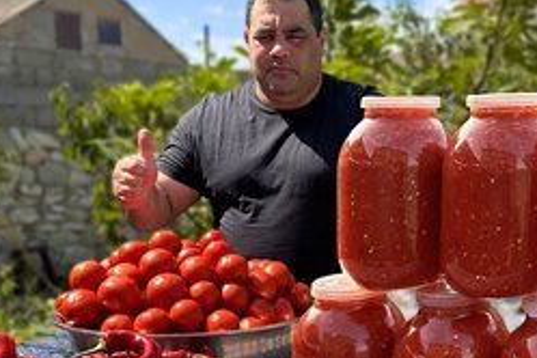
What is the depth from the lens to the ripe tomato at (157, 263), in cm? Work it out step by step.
Edge pixels: (138, 266), (174, 257)
Actual span across the line of sight ≈ 9.5 cm
Apparent span = √((174 − 138)² + (266 − 257)²) = 37 px
Focal length ≈ 880 px
Depth = focal length × actual span / apparent span = 880 × 9.5 / 37 = 225.9 cm
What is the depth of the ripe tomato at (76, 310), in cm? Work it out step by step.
Edge pixels: (54, 308), (104, 309)
Actual span across the line of sight ≈ 12.4 cm
Apparent span = √((104 − 54)² + (309 − 308)²) = 50 px
Depth = focal length × actual span / apparent span = 880 × 12.4 / 50 = 218.2 cm
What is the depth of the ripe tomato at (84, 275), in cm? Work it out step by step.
Edge pixels: (67, 275), (105, 275)
Actual span across the line of sight ≈ 9.7 cm
Apparent span = 105 − 67 = 38 px
Depth = focal length × actual span / apparent span = 880 × 9.7 / 38 = 224.6 cm
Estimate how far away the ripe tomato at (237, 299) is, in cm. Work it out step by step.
Edge pixels: (240, 284), (240, 316)
Actual span across the line of sight ≈ 7.7 cm
Apparent span = 316 − 284 = 32 px
Depth = focal length × actual span / apparent span = 880 × 7.7 / 32 = 211.8 cm
